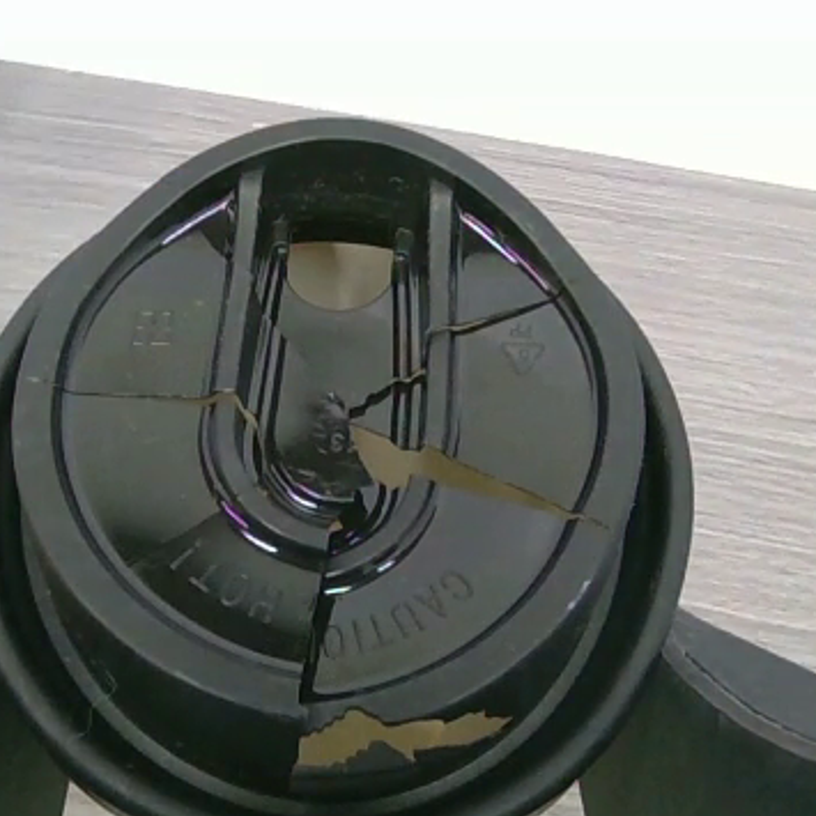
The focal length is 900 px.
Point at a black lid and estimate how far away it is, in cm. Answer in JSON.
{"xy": [327, 486], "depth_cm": 9.5}
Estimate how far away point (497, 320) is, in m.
0.103
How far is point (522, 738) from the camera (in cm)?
9.0
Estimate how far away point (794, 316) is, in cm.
37.6
